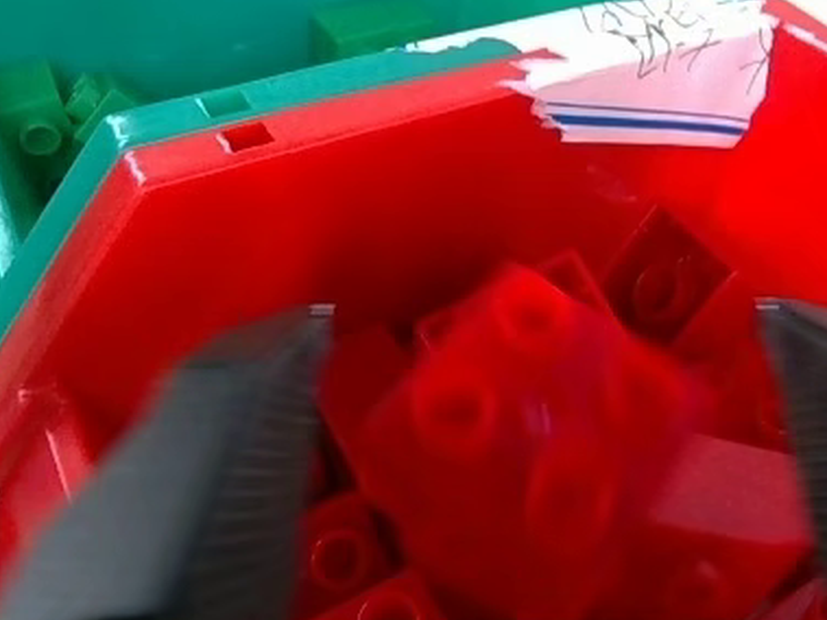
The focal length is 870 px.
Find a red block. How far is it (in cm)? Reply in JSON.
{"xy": [540, 439], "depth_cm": 11.5}
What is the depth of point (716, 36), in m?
0.173
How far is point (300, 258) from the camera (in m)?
0.140
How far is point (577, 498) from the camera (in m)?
0.114
